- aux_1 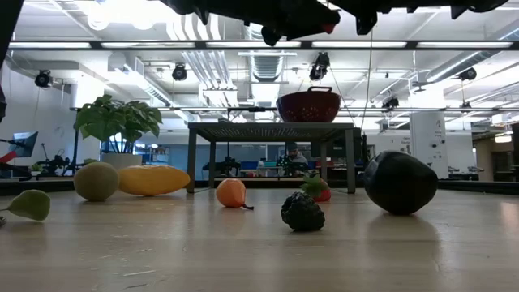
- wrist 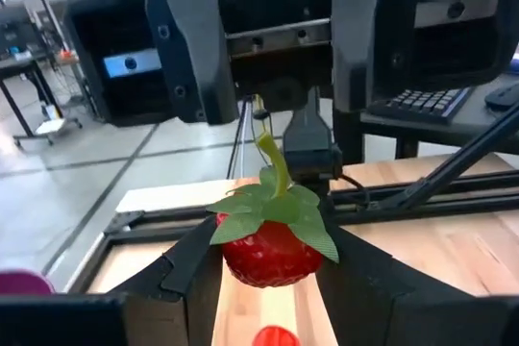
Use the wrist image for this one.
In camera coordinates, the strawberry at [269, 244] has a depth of 9.2 centimetres.
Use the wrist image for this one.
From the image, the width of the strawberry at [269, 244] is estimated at 2.3 centimetres.
